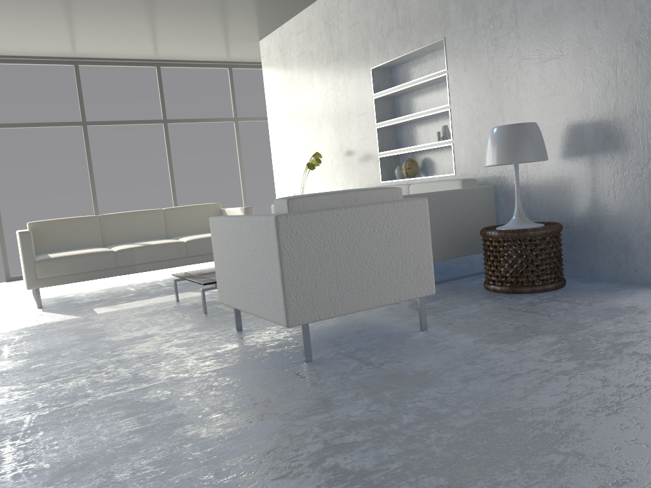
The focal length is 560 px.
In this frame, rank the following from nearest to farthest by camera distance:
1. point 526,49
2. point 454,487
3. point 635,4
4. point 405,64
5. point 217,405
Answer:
1. point 454,487
2. point 217,405
3. point 635,4
4. point 526,49
5. point 405,64

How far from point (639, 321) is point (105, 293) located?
154 inches

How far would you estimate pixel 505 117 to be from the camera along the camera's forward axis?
367 centimetres

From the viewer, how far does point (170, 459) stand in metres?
1.50

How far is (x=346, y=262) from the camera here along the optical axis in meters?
2.29

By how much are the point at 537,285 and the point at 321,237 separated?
1.46 m

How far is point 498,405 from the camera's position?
64.5 inches

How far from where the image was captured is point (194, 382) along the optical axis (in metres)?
2.12

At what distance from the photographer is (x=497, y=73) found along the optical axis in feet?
12.1

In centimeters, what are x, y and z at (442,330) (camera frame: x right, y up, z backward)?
(52, -38, -251)

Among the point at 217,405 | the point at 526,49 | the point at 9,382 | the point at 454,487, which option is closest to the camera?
the point at 454,487

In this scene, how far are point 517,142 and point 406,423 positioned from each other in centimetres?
199

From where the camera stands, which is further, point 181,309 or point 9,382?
point 181,309

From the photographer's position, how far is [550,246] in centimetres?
307

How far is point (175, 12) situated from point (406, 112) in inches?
96.5

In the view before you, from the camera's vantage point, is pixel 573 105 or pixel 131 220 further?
pixel 131 220

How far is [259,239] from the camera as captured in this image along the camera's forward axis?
90.3 inches

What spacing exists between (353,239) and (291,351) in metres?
0.55

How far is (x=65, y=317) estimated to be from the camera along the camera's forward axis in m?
3.78

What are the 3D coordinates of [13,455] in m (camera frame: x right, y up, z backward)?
(-0.90, -0.61, -1.62)

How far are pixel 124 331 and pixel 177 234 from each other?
229 cm

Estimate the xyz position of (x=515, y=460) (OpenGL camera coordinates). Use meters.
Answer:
(0.44, -0.50, -1.31)
